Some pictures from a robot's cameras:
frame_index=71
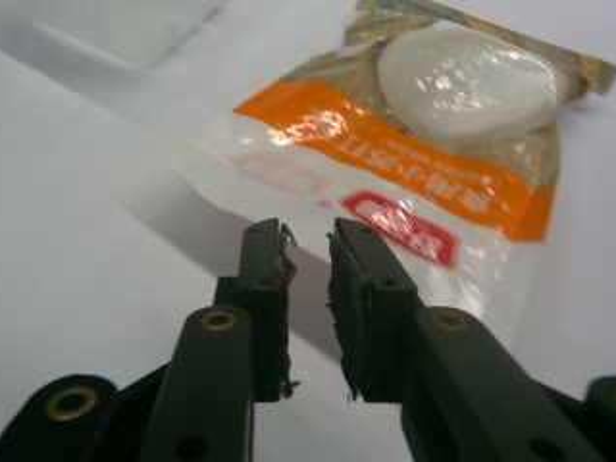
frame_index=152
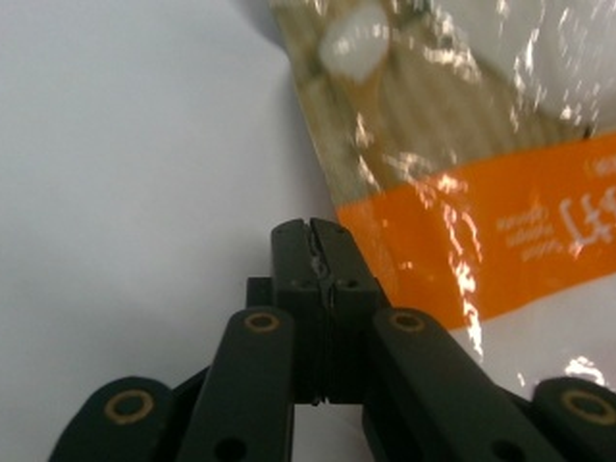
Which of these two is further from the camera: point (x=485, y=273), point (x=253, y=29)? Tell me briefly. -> The farther one is point (x=253, y=29).
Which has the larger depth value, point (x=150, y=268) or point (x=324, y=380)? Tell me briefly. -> Point (x=150, y=268), it's more distant.
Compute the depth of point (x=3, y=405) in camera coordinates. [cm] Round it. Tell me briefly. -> I'd say 10 cm.
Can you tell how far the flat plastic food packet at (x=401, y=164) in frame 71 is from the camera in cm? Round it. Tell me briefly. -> 19 cm.
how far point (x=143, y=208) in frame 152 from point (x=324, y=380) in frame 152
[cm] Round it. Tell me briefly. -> Around 8 cm, point to point.
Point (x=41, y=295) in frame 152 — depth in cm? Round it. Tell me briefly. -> It's about 11 cm away.
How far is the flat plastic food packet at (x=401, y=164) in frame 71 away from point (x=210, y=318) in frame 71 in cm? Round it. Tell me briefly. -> Just about 14 cm.
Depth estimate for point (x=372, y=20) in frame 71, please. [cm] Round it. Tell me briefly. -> About 27 cm from the camera.
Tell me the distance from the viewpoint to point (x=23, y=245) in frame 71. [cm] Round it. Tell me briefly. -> It's 21 cm away.
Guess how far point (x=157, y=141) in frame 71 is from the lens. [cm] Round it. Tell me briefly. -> Close to 24 cm.
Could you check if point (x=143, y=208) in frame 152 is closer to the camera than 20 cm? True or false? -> True.
